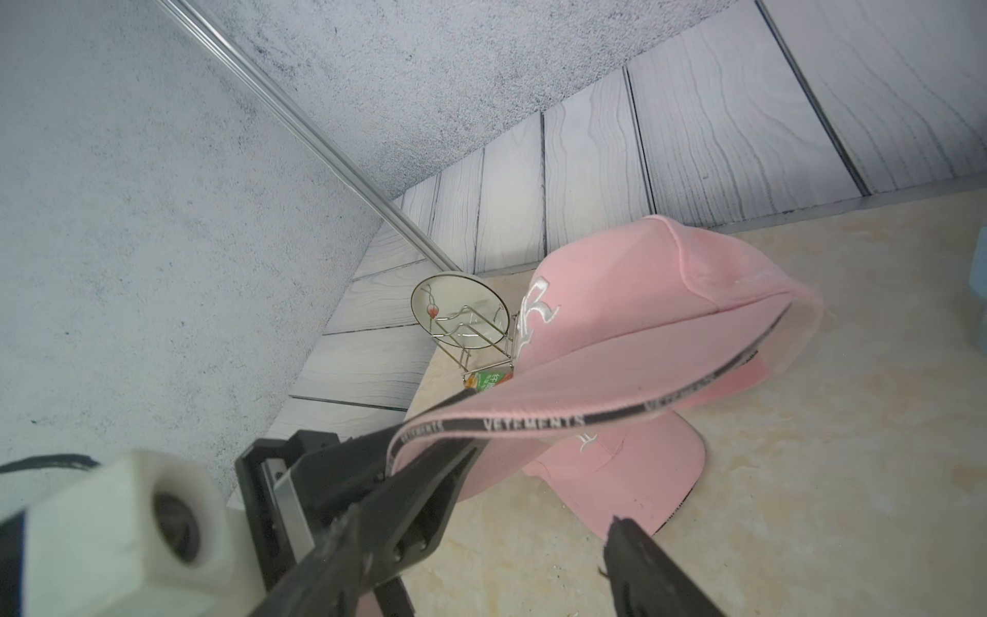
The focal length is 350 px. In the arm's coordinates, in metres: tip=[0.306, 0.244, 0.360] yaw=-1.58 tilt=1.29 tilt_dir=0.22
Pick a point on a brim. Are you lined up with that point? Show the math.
Brim: at (639, 487)
Going straight down, the gripper lands: below the picture
Gap right in the picture ≈ -0.048 m
Gap up in the picture ≈ 0.115 m
Picture right, in the arm's axes = (cos(yaw), sin(yaw)) = (cos(-1.58), sin(-1.58)) = (-0.009, -1.000)
Picture up, in the arm's axes = (-sin(yaw), cos(yaw)) = (1.000, -0.009)
Move = gap right * picture right + gap up * picture up = -0.048 * (-0.009, -1.000) + 0.115 * (1.000, -0.009) = (0.115, 0.047) m
Goal = tip + move = (0.306, 0.244) + (0.115, 0.047) = (0.421, 0.291) m
Length of the move = sqrt(0.115^2 + 0.047^2) = 0.124 m
Lined up (within 0.02 m)? 0.124 >= 0.02, so no
